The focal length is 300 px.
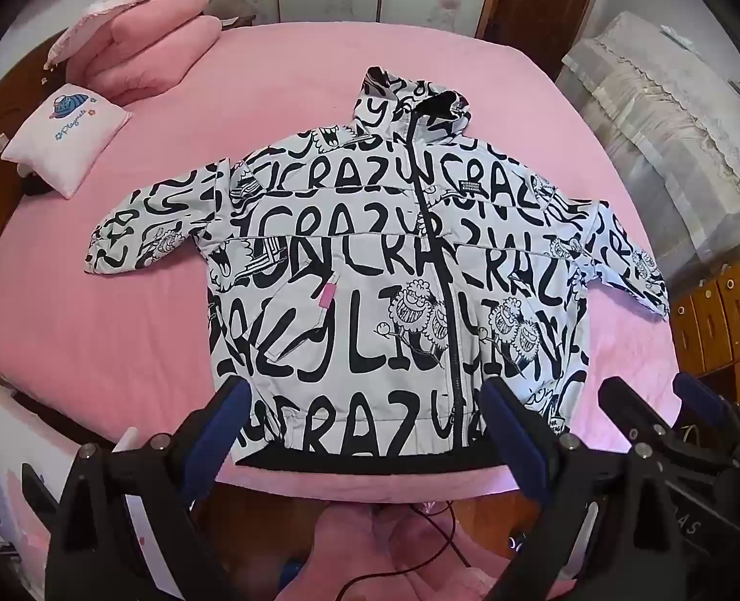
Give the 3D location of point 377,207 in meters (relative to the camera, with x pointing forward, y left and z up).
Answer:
(0.505, -0.012, 0.165)

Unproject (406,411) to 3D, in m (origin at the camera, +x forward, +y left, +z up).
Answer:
(0.386, -0.050, -0.152)

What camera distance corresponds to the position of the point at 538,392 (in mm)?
381

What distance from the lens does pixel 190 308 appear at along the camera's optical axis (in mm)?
434

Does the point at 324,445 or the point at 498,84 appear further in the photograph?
the point at 498,84

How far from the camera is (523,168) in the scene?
0.561 meters

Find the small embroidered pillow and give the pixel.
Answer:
[67, 142]

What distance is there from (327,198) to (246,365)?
1.037ft

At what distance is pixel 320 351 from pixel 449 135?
22.01 inches

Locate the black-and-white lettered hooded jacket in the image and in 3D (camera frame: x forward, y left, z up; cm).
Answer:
(401, 292), at (44.0, -4.6, 1.2)

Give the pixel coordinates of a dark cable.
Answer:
(447, 544)

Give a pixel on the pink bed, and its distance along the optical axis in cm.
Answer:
[135, 340], 40.5 cm

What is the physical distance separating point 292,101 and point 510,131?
601mm

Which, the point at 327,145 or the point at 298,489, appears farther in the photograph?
the point at 327,145

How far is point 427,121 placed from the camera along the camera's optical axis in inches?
22.95

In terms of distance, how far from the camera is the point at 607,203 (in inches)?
20.00

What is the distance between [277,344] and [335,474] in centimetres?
21.0

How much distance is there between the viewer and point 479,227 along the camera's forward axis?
0.494 meters

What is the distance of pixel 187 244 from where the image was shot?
481 mm

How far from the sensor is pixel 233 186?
1.686 feet
